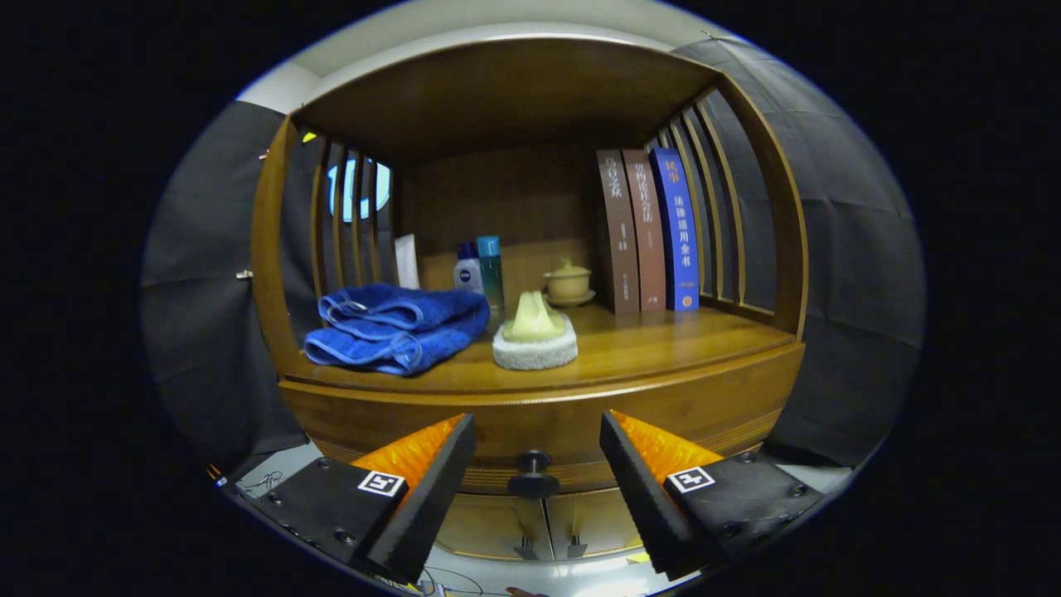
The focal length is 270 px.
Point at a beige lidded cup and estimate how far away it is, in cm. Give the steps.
Pixel: (568, 282)
Opposite edges: (545, 287), (589, 279)
Size in pixels = √((589 − 545)² + (287 − 279)²) = 45 px
True size ≈ 7.3 cm
Distance from the camera = focal length × true size / size in pixels = 270 × 7.3 / 45 = 43.8 cm
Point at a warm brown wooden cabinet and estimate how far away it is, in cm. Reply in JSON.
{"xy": [538, 405], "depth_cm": 16.7}
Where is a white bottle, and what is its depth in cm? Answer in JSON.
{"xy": [467, 270], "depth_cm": 46.2}
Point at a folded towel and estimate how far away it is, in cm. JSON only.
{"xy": [397, 328], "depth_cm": 23.9}
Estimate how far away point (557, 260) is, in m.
0.51
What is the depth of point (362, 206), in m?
0.37
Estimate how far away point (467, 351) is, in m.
0.27
